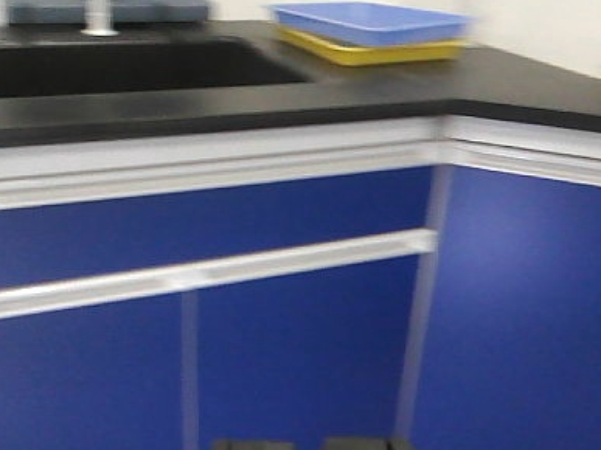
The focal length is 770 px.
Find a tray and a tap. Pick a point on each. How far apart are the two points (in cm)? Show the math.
Tray: pixel (399, 30), depth ≈ 123.0 cm
Tap: pixel (103, 5), depth ≈ 140.2 cm
Gap in the image plane ≈ 52.7 cm
Depth gap = 140.2 − 123.0 = 17.2 cm
Distance = √(gap in the image plane² + depth gap²) = √(52.7² + 17.2²) = 55.4 cm
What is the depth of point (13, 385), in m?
1.037
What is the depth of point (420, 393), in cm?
134.0
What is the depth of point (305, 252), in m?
1.133
